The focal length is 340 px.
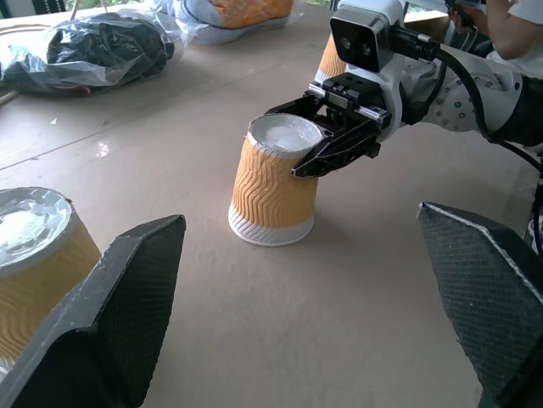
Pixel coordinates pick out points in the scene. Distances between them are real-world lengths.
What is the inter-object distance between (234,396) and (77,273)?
0.346ft

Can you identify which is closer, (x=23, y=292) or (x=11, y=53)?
(x=23, y=292)

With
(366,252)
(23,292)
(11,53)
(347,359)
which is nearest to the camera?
(23,292)

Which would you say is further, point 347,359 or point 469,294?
point 347,359

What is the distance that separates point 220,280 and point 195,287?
0.058 feet

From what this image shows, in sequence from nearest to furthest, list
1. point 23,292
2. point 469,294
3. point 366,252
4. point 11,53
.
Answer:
point 469,294 < point 23,292 < point 366,252 < point 11,53

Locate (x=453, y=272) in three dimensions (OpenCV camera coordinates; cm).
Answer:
(4.5, 1.7, 8.3)

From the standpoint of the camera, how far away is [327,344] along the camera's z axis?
21.2cm

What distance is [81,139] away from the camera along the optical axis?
1.090 feet

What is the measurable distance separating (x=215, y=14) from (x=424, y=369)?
546 millimetres

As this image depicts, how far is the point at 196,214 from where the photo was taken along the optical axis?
27.6 cm

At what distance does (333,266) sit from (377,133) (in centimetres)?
10.7

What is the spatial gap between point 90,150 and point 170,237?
0.28 metres

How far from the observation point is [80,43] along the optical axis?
0.36 m

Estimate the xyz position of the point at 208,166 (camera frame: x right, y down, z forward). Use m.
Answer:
(-0.062, -0.039, 0.326)

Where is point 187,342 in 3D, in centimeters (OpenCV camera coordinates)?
(-5.1, 8.2, 20.0)

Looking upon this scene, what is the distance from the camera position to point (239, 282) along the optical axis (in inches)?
9.31

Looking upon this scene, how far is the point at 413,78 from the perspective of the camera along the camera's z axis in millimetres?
277

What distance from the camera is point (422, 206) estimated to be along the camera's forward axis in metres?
0.10

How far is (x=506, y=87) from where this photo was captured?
28.5 cm

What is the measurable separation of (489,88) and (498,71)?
0.081 ft

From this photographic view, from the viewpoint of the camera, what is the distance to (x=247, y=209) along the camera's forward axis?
255 mm
